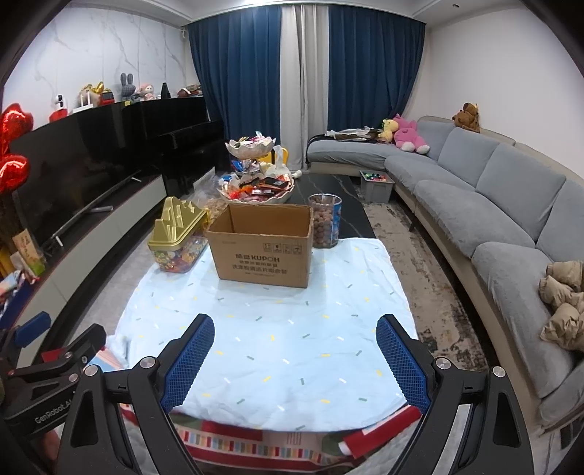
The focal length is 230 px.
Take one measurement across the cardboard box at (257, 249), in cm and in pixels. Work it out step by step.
Physical size ≈ 20.6 cm
Opposite edges: (255, 282), (261, 204)
Size in the image = √((261 - 255)² + (282 - 204)²) = 78 px
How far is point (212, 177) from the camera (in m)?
0.86
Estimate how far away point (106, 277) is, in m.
1.13
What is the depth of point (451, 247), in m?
0.96
